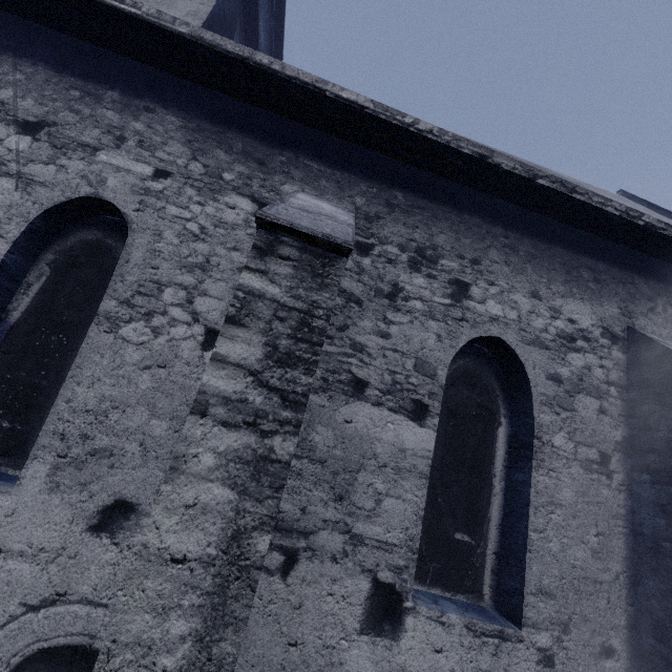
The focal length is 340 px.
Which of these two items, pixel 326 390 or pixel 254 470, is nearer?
pixel 254 470

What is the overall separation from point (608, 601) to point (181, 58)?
6960 millimetres

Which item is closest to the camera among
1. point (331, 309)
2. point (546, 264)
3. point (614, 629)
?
point (331, 309)

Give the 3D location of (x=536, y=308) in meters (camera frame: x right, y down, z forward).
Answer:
(2.35, -0.33, 3.96)

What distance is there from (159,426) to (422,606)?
2.77 metres

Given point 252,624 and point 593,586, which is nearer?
point 252,624

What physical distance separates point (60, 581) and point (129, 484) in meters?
0.76

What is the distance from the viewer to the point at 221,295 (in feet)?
10.8

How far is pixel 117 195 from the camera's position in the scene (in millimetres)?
3373

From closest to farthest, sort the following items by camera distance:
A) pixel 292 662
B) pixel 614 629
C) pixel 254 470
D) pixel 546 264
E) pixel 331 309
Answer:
pixel 254 470 < pixel 331 309 < pixel 292 662 < pixel 614 629 < pixel 546 264

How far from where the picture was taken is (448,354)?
3.59m

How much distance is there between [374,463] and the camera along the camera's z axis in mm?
3154

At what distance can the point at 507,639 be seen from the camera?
2.97 metres

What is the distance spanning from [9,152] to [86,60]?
139 centimetres

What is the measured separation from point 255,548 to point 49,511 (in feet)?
6.64

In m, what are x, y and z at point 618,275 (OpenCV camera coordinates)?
(3.64, -0.78, 4.32)

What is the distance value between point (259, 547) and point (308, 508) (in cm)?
129

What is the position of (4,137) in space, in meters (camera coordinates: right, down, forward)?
(-3.27, -1.97, 3.32)

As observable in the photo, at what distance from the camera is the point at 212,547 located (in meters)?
1.71

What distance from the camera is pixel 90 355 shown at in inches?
116

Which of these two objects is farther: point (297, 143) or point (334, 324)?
point (297, 143)

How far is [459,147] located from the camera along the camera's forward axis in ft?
12.0

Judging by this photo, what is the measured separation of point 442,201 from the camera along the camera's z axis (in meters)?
4.11
